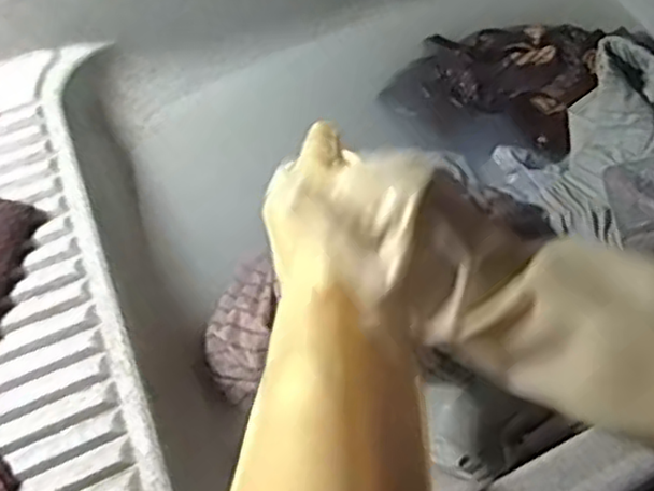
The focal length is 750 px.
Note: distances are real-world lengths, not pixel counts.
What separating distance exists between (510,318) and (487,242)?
0.039 meters

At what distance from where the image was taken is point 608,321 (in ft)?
1.187

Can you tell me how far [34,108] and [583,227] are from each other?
0.428 metres

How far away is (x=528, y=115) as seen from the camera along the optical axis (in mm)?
662

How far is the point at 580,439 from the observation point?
0.404 meters

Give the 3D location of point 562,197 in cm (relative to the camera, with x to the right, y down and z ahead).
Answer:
(19.0, -4.0, 59.0)

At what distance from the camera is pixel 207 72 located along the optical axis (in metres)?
0.689

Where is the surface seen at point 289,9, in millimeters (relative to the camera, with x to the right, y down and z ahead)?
(-32, -218, 674)

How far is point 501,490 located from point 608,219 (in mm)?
257

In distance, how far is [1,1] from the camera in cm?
56.0

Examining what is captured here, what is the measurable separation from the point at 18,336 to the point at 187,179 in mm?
250

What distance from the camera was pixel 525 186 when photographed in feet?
2.023

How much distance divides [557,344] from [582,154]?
0.967 ft

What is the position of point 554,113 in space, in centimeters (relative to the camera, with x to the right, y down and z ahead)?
(20.8, -12.0, 65.6)

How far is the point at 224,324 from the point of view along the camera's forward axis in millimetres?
582

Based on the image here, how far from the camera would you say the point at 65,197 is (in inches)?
21.46

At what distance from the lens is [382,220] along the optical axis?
1.198ft
